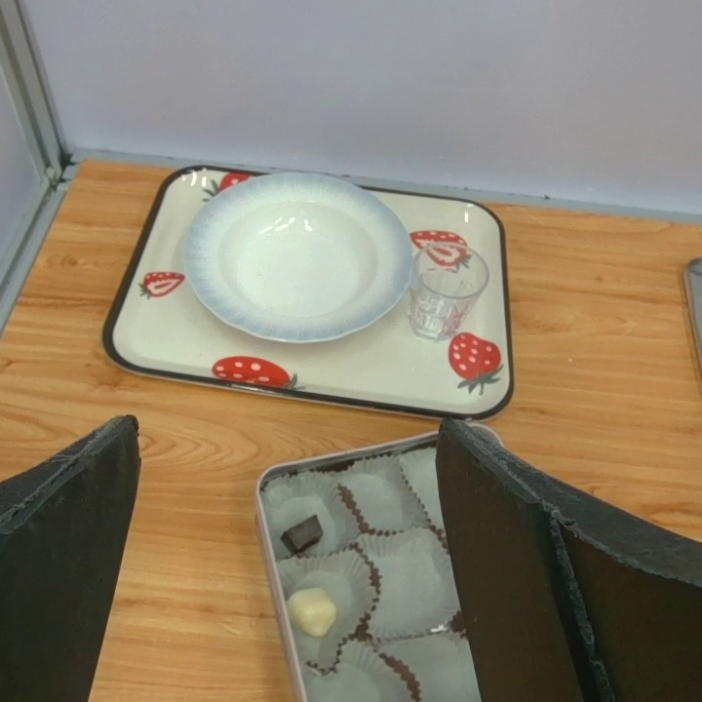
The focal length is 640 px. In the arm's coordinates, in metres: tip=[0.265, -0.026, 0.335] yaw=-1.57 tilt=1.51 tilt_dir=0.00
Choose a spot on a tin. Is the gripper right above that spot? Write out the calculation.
Tin: at (263, 515)
Where the gripper would land: (269, 682)
Error right in the picture ≈ -0.008 m
Error up in the picture ≈ 0.096 m
Picture right, in the arm's axes = (cos(yaw), sin(yaw)) = (cos(-1.57), sin(-1.57)) = (0.001, -1.000)
Picture up, in the arm's axes = (-sin(yaw), cos(yaw)) = (1.000, 0.001)
Move = error right × picture right + error up × picture up = -0.008 × (0.001, -1.000) + 0.096 × (1.000, 0.001) = (0.096, 0.008) m
New position = tip + move = (0.265, -0.026) + (0.096, 0.008) = (0.361, -0.018) m
Length of the move = √(0.096² + 0.008²) = 0.096 m
Lined up (within 0.02 m)? 0.096 ≥ 0.02, so no
